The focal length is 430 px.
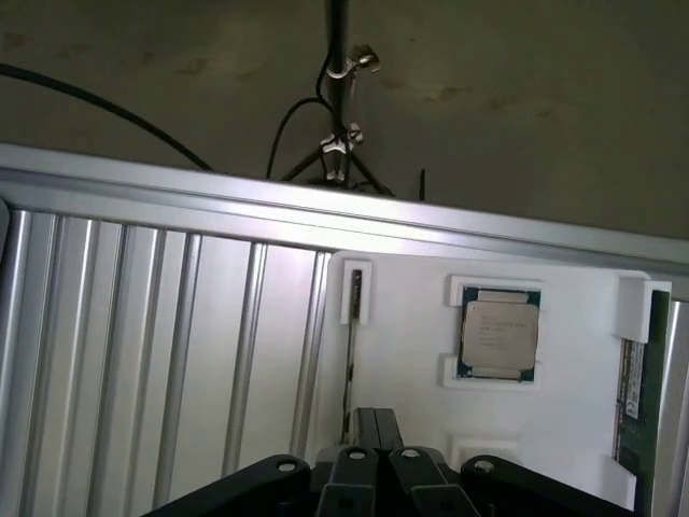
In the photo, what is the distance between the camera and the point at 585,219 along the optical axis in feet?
3.691

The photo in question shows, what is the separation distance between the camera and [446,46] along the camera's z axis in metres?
1.132

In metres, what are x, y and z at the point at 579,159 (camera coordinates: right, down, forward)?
(0.635, -0.278, 1.131)

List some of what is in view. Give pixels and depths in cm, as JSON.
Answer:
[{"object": "ribbed metal table", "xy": [163, 355], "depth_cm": 25.7}, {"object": "ram", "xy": [643, 393], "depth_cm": 23.7}, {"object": "white holder", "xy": [408, 322], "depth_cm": 25.1}, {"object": "processor", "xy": [502, 334], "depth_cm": 23.9}]

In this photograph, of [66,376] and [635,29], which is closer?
[66,376]

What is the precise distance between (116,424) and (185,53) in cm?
110.6

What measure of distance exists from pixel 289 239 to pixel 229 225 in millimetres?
37

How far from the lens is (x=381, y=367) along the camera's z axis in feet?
0.822

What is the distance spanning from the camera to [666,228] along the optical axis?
1139mm

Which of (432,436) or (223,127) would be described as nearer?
(432,436)

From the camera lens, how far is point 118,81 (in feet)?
3.596

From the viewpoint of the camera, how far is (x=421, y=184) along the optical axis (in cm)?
110.7

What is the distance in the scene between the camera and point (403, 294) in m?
0.251

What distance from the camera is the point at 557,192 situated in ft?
3.687

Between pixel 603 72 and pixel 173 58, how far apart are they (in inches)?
45.50

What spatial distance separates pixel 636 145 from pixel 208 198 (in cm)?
127.7

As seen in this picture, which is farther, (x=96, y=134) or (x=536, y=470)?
(x=96, y=134)

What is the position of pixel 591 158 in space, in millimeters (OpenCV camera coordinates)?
(669, -282, 1132)
